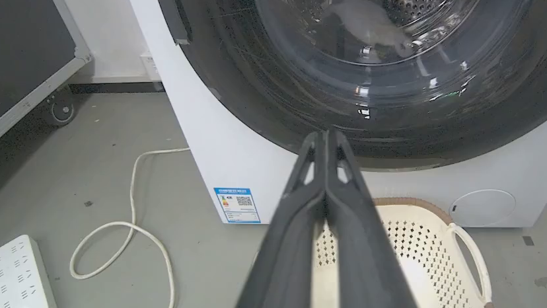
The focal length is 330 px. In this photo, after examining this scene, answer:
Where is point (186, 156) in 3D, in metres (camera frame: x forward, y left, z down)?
(0.937, 0.232, 0.007)

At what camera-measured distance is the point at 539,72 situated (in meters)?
0.30

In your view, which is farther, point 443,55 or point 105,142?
point 105,142

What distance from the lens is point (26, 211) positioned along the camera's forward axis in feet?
2.98

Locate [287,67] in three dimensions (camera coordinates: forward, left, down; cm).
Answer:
(41.9, -1.8, -11.3)

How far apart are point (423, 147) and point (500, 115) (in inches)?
4.02

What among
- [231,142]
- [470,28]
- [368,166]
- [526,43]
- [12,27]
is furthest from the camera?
[12,27]

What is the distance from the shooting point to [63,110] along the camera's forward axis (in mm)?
1164

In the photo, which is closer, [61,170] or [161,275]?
[161,275]

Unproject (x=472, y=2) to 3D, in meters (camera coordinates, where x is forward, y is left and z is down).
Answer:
(0.331, -0.233, -0.178)

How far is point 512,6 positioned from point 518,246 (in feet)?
1.58

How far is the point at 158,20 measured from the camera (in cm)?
40.9

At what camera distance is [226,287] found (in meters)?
0.64

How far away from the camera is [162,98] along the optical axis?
1.20 meters

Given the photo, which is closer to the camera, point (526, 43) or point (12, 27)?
point (526, 43)

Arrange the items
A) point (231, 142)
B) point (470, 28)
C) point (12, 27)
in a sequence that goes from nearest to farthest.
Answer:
1. point (470, 28)
2. point (231, 142)
3. point (12, 27)

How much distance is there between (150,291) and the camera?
67.0 centimetres

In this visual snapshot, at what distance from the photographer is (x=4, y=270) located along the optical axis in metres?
0.74

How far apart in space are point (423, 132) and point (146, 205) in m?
0.68

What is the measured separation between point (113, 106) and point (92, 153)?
251 millimetres

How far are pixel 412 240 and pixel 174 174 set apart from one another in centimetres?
61.4

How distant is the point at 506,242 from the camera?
57.7cm

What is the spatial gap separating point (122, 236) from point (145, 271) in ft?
0.39
